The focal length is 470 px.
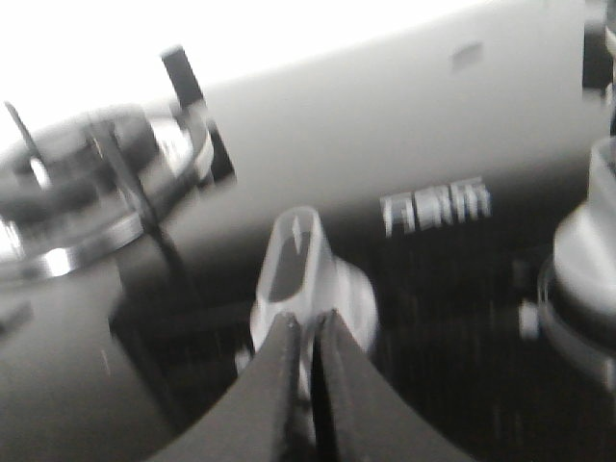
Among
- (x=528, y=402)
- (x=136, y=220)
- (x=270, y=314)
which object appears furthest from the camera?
(x=136, y=220)

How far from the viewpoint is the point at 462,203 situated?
21.4 cm

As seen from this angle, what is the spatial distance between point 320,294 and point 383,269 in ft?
0.15

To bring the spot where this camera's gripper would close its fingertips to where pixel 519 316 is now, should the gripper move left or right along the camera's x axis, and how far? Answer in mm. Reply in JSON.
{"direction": "right", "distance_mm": 69}

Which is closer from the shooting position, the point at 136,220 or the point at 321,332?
the point at 321,332

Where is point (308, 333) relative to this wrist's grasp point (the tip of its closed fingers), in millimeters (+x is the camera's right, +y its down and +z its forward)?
(0, 1, 16)

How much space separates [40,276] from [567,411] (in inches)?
10.51

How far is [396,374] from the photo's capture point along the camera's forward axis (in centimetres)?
15.3

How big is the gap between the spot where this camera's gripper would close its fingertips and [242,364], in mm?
68

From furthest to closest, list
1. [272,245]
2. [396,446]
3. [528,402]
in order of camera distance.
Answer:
1. [272,245]
2. [528,402]
3. [396,446]

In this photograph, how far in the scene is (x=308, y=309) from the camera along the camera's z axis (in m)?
0.14

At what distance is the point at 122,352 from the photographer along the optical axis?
20.0 centimetres

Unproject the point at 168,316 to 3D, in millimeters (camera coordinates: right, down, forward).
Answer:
(-62, 46, 211)

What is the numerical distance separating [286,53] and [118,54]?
0.20 metres

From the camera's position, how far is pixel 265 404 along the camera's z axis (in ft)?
0.24

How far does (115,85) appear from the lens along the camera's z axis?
1.890 ft

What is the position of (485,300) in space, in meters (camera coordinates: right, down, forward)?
(0.061, 0.031, 0.166)

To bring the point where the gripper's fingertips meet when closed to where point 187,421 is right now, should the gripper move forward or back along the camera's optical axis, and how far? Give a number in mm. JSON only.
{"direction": "forward", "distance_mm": 46}

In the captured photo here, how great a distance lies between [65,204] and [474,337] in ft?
0.82

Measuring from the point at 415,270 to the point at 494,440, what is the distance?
71mm

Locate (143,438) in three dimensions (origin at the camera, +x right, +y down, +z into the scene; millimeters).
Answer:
(-56, 77, 162)

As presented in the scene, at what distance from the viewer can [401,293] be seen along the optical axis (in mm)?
181

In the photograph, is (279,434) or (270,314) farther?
(270,314)

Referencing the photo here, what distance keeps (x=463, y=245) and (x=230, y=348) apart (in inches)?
3.96

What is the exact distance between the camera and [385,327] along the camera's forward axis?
0.17 m

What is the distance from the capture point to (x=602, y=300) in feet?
0.42

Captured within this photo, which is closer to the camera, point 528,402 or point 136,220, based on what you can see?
point 528,402
